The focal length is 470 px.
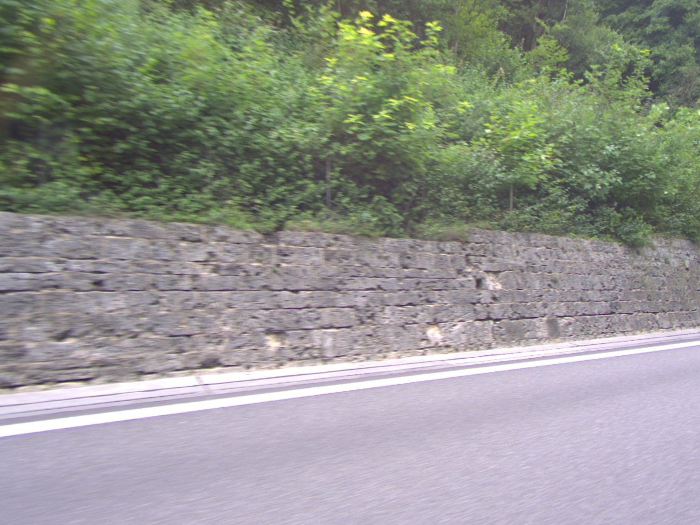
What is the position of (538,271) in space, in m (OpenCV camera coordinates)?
(4.18, 0.19, 10.46)

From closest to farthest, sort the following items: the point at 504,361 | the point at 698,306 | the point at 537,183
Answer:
the point at 504,361 < the point at 537,183 < the point at 698,306

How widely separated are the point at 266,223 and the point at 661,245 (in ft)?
41.3

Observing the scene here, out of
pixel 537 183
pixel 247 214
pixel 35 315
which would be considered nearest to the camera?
pixel 35 315

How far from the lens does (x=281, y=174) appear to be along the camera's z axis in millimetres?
7730

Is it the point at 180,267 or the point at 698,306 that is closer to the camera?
the point at 180,267

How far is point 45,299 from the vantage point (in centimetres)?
540

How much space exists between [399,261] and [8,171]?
5.87 meters

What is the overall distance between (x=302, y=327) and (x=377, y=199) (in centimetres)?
311

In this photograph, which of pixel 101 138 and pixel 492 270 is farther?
pixel 492 270

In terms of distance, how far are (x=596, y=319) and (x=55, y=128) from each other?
11371 mm

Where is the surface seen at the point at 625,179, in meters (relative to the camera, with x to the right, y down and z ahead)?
(7.39, -2.13, 12.70)

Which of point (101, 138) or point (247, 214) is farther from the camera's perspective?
point (247, 214)

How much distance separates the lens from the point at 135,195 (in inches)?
269

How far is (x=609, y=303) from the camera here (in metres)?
11.7

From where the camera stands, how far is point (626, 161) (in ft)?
40.7

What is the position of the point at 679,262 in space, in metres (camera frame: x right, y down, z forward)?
(9.96, 0.01, 14.34)

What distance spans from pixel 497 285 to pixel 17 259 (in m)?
8.20

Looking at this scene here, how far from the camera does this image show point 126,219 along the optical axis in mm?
6066

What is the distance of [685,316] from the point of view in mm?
13710

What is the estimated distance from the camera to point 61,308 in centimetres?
543

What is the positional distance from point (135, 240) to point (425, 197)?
5432 millimetres

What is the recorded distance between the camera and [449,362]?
25.5 feet
